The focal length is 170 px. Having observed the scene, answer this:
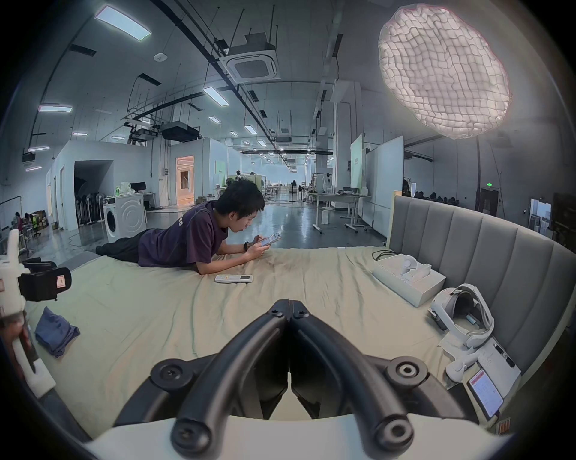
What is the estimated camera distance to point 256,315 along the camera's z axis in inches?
18.50

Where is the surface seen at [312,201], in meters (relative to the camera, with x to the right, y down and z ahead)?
(0.967, -1.112, 6.610)

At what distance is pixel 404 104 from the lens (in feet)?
2.412

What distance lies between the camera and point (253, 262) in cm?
83.1

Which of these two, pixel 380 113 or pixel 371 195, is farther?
pixel 380 113

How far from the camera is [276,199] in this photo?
21.421 ft

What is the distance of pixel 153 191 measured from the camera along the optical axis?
568.5cm

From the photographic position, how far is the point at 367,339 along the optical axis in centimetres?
36.4

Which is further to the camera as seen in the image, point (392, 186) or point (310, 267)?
point (392, 186)

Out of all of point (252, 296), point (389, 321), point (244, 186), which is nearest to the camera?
point (389, 321)

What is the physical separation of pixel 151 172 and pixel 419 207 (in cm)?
837.9

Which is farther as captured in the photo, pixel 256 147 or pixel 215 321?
pixel 256 147

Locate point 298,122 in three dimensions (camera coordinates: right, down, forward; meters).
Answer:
(0.470, -4.586, 6.301)

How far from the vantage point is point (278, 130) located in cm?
661.1

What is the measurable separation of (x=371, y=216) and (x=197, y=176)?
262.13 inches

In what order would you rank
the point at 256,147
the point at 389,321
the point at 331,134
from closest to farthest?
the point at 389,321
the point at 331,134
the point at 256,147

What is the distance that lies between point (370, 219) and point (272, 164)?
4742 millimetres

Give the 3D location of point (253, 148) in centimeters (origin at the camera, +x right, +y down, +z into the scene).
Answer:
(-148.0, -355.1, 677.5)

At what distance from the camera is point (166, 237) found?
710 mm

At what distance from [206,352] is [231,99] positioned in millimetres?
6901

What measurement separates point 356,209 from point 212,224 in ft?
11.137

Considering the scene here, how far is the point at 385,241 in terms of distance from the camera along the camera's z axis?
2679mm

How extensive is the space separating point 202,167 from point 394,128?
7913 millimetres
